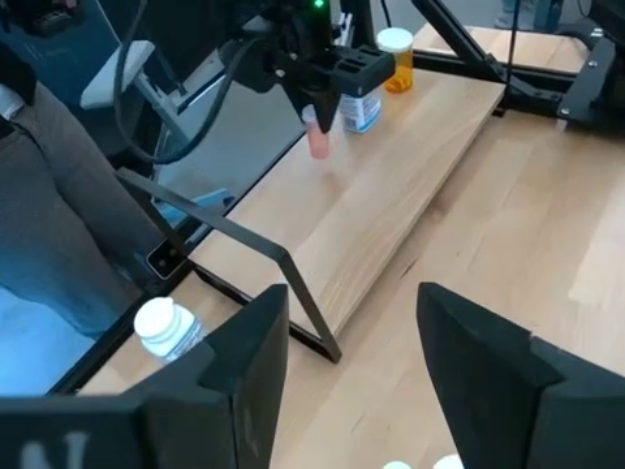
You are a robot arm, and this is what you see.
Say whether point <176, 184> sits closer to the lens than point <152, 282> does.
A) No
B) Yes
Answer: A)
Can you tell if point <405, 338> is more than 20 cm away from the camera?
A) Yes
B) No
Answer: A)
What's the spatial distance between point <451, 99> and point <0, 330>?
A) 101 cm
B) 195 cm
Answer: B)
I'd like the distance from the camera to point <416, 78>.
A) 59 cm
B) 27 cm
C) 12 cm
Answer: A)
